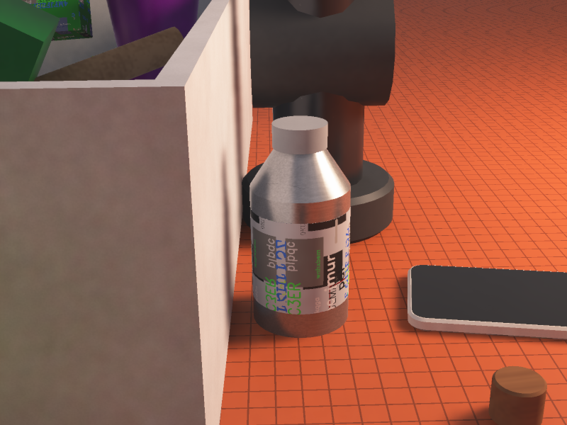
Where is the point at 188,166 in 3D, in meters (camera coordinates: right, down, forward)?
(-0.031, -0.015, 0.250)

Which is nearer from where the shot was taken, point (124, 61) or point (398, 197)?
point (124, 61)

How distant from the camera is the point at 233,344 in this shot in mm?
414

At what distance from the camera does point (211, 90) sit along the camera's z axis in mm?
337

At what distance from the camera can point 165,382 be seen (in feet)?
0.923

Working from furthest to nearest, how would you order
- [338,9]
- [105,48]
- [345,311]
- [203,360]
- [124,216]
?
[105,48]
[338,9]
[345,311]
[203,360]
[124,216]

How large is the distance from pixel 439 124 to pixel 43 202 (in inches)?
25.19

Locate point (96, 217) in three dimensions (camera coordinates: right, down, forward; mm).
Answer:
(-64, 2, 256)

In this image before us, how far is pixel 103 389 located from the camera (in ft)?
0.925

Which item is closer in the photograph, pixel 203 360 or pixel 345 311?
pixel 203 360

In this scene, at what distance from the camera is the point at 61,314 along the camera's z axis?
10.63 inches

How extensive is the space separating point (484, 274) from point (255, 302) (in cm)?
14.8

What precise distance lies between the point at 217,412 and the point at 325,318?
0.098m

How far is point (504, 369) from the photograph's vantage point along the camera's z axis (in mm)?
352

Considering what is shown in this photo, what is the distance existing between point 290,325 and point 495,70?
803 millimetres

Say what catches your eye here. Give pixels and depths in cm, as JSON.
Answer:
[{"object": "bottle", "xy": [300, 233], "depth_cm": 39.6}]

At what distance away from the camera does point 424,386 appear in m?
0.376

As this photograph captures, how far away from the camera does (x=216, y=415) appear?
336mm
